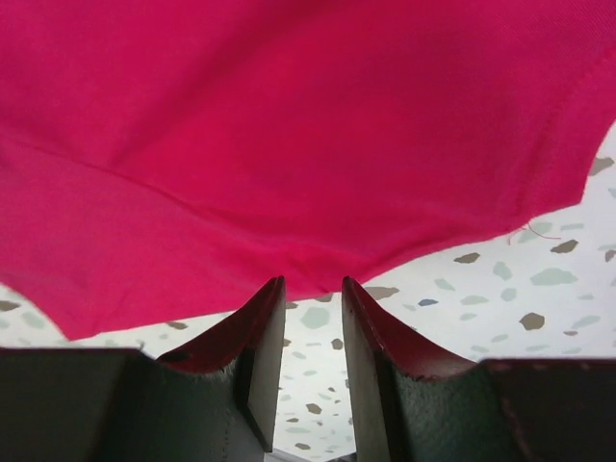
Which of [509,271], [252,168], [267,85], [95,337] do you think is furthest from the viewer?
[95,337]

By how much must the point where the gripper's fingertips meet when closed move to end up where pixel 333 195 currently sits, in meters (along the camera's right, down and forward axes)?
(0.010, -0.037, 0.032)

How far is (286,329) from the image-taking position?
0.257 metres

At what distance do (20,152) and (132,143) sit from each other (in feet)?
0.182

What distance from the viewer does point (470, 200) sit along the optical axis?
17.8cm

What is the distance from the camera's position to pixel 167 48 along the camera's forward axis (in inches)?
5.39

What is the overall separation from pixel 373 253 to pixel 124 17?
0.150 metres

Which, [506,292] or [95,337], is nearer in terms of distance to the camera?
[506,292]

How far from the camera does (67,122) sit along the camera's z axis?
16.1 centimetres

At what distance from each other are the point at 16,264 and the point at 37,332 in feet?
0.253

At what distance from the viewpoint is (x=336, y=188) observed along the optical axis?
0.584 ft

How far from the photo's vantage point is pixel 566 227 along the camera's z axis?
18.6cm

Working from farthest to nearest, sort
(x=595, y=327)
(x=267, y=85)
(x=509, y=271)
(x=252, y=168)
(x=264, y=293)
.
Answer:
1. (x=595, y=327)
2. (x=509, y=271)
3. (x=252, y=168)
4. (x=267, y=85)
5. (x=264, y=293)

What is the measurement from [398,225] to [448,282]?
53 millimetres

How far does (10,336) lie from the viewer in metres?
0.280

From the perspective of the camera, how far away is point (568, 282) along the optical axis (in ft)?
0.698

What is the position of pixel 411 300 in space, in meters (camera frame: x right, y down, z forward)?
(0.058, 0.039, 0.230)

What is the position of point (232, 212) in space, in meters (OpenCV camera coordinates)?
(-0.042, -0.012, 0.191)

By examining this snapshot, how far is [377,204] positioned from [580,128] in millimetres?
88

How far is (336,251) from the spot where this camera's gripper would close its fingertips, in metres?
0.057

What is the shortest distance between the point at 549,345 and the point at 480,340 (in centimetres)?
4.7

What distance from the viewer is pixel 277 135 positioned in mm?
160

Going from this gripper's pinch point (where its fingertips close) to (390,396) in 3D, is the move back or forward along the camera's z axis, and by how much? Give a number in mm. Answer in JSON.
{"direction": "back", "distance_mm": 98}

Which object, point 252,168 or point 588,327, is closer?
point 252,168

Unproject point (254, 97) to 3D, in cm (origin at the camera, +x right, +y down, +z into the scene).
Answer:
(-2.4, -5.5, 14.9)

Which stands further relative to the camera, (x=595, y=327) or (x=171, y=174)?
(x=595, y=327)

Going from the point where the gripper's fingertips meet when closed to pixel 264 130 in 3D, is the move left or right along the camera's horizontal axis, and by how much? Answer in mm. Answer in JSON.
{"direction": "left", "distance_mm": 20}
